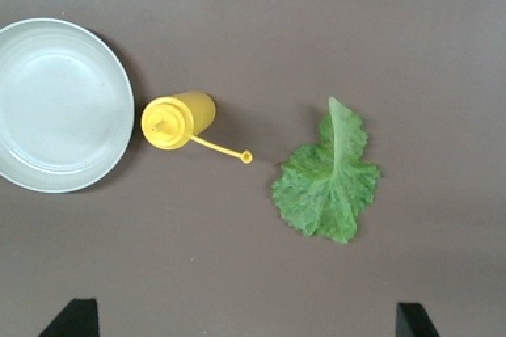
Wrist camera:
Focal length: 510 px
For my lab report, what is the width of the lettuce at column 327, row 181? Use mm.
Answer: The physical width of the lettuce at column 327, row 181 comes out to 108 millimetres.
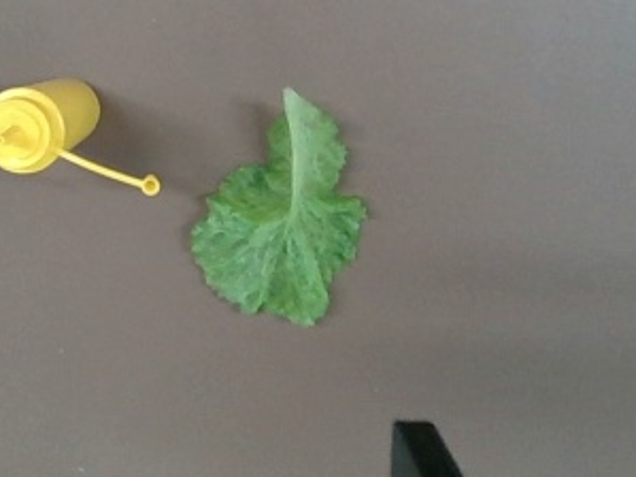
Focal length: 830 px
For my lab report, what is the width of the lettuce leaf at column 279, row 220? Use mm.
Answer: The physical width of the lettuce leaf at column 279, row 220 comes out to 110 millimetres.
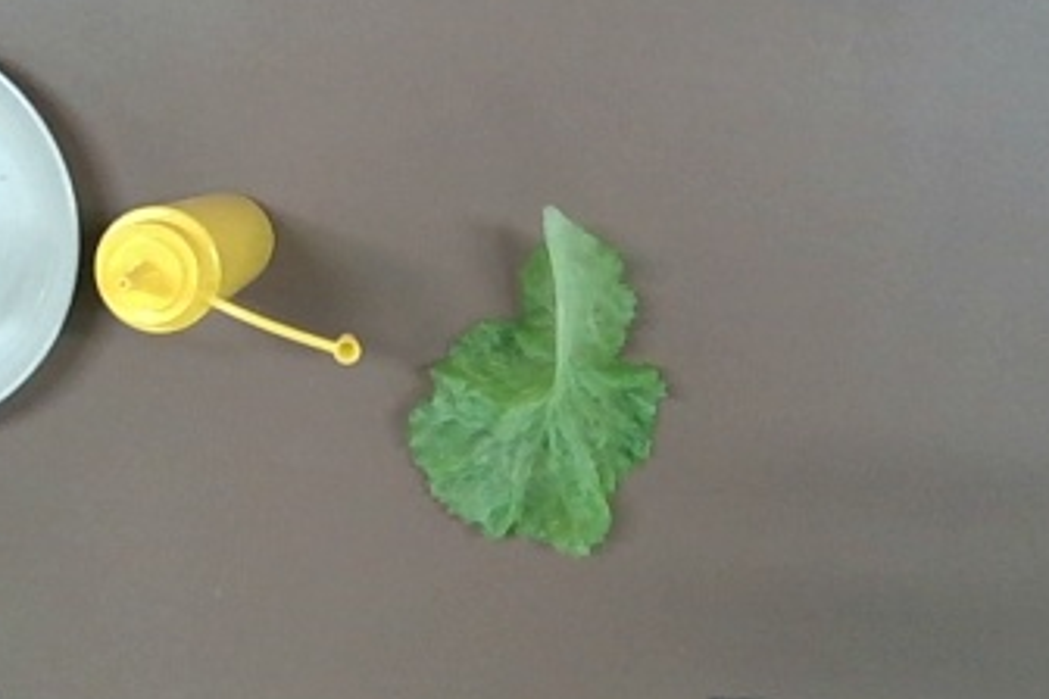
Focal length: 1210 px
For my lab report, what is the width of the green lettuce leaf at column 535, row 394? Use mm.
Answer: The physical width of the green lettuce leaf at column 535, row 394 comes out to 109 millimetres.
